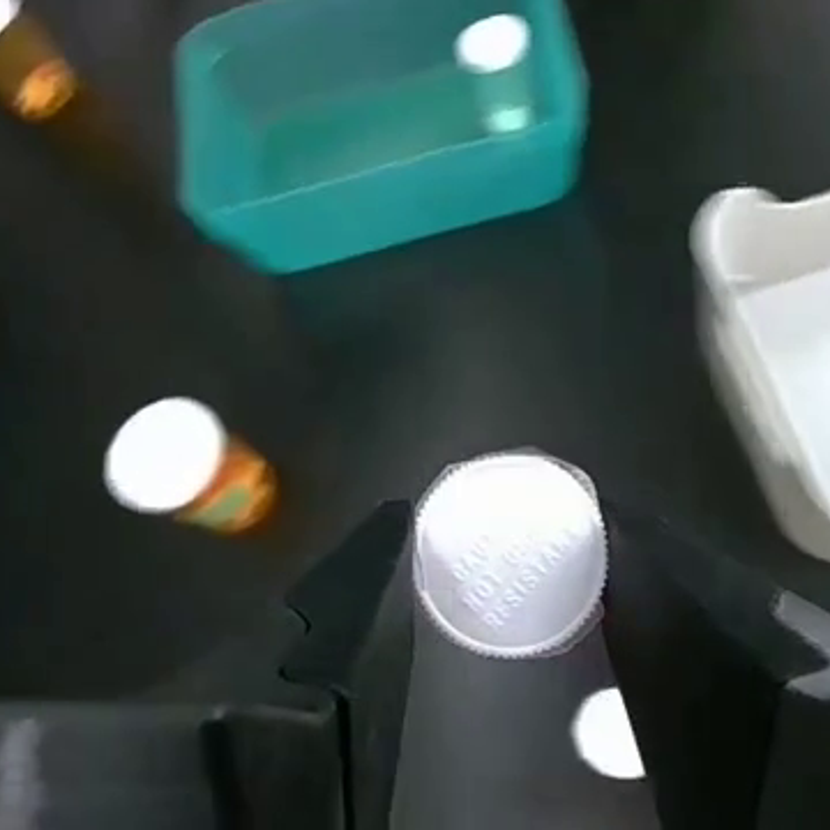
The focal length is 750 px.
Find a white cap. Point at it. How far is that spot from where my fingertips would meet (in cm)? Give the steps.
Where the fingertips would meet: pixel (520, 539), depth ≈ 10.9 cm
White cap: pixel (167, 448), depth ≈ 30.0 cm
Forward = object depth − fingertip depth = 30.0 − 10.9 = 19.1 cm
Right of the fingertips ≈ -12.3 cm
Down from the fingertips ≈ -0.4 cm
Total distance = √(forward² + right² + down²) = √(19.1² + (-12.3)² + (-0.4)²) = 22.7 cm
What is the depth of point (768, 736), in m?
0.061
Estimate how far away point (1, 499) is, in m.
0.386
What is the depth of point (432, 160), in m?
0.322
